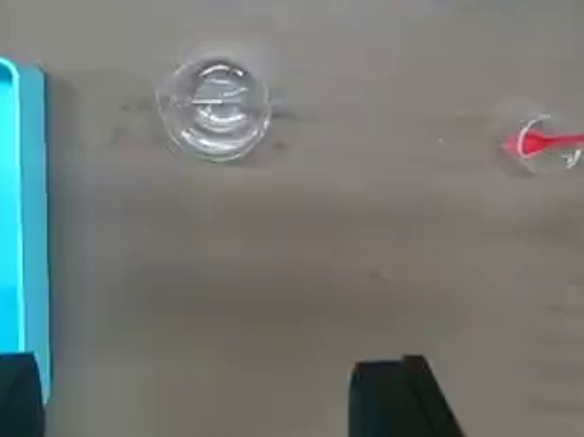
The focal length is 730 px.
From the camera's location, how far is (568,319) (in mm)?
672

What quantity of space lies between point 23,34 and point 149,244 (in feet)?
0.684

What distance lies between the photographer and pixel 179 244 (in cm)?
63.4

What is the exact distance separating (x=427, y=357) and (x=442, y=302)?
5.2cm

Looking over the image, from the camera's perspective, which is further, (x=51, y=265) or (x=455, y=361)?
(x=455, y=361)

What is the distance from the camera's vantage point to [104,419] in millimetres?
669

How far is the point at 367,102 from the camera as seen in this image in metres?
0.615

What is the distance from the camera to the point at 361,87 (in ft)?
2.005

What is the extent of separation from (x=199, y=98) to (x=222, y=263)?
146 millimetres

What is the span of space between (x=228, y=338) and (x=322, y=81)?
0.241 meters

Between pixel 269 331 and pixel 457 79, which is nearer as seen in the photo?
pixel 457 79

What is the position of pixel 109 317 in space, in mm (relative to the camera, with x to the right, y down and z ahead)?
(-162, 87, 647)

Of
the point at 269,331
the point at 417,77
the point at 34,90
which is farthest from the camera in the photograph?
the point at 269,331

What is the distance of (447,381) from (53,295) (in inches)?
14.17

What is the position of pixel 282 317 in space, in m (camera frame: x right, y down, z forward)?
(-0.009, 0.087, 0.656)

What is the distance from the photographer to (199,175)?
620 millimetres

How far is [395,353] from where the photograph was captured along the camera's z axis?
668mm

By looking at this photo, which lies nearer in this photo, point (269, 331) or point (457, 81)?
point (457, 81)

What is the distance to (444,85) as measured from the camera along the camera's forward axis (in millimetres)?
615

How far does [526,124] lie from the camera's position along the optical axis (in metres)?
0.627

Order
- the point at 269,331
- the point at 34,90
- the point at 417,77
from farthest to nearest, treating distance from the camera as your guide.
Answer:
the point at 269,331
the point at 417,77
the point at 34,90

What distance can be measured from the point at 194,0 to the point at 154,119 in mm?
105

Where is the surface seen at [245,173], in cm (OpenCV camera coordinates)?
(-4.1, -3.9, 62.3)
